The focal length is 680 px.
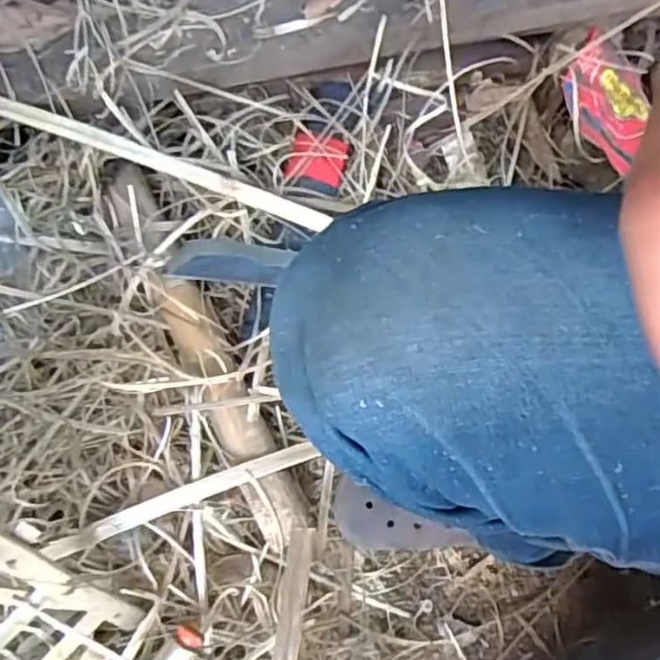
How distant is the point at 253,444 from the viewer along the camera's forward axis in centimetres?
61.5

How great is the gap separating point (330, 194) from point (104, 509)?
15.39 inches

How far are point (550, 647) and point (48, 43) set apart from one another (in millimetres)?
763

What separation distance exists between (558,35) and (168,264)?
527 millimetres

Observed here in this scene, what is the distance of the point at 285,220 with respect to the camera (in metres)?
0.718

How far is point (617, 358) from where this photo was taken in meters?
0.250

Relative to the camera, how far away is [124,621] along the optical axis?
0.539m

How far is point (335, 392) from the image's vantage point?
24.3 centimetres

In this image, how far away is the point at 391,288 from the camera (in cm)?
23.5

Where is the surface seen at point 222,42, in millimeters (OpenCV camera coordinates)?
(-108, -290, 701)

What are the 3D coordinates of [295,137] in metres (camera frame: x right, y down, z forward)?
(-0.038, -0.216, 0.774)

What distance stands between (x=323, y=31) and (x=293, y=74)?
56 millimetres

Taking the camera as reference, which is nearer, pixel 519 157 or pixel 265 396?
pixel 265 396

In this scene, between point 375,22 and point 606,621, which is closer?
point 606,621

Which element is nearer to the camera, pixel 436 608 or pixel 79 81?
pixel 436 608

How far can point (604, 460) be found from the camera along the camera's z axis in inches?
10.33

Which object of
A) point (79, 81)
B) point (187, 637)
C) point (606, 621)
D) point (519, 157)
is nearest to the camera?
point (187, 637)

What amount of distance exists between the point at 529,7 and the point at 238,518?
601 millimetres

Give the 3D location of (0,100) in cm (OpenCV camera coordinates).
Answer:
(-31.8, -22.2, 68.1)

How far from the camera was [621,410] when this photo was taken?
25.6cm

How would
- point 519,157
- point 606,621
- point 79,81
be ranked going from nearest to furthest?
1. point 606,621
2. point 79,81
3. point 519,157

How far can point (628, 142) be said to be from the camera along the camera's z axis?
729mm

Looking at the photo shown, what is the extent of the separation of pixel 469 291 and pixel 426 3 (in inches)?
22.59
